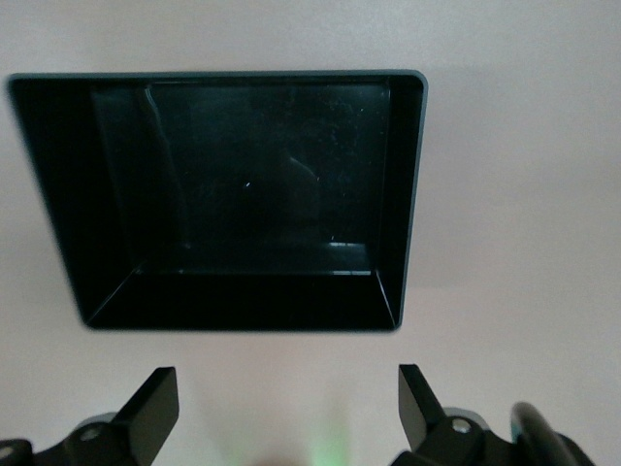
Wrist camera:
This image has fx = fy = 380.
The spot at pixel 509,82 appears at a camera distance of 372 mm.
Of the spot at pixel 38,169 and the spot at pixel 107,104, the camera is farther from the spot at pixel 107,104.
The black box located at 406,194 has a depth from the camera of 355 mm.
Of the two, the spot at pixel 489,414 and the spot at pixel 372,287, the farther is the spot at pixel 489,414.
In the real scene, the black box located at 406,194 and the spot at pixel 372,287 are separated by 132 mm, point to point.
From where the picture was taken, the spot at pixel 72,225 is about 354 mm away.
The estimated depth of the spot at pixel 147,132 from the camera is 403 mm.
